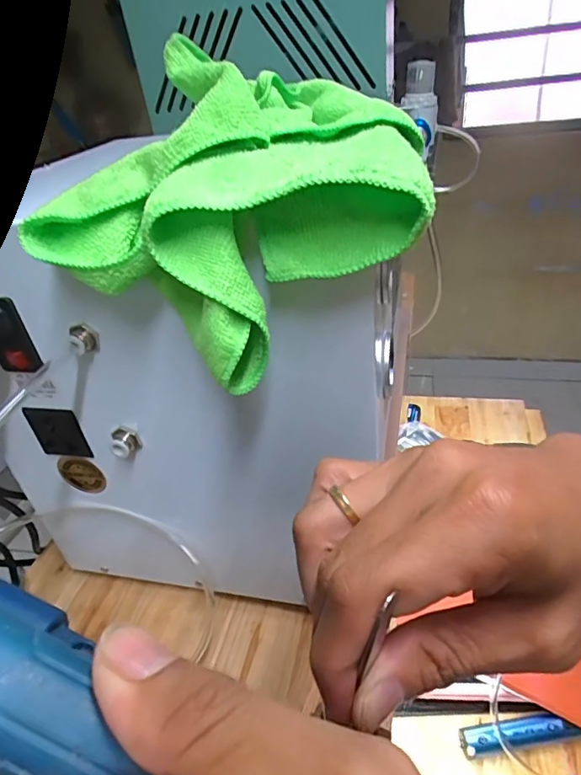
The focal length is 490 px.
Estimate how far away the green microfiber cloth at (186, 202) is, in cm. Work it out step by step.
Edges: (409, 115), (206, 368)
Real size ≈ 16.2 cm
Apparent size = √((409 − 206)² + (368 − 115)²) = 324 px
Depth = focal length × real size ÷ apparent size = 490 × 16.2 ÷ 324 = 24.5 cm
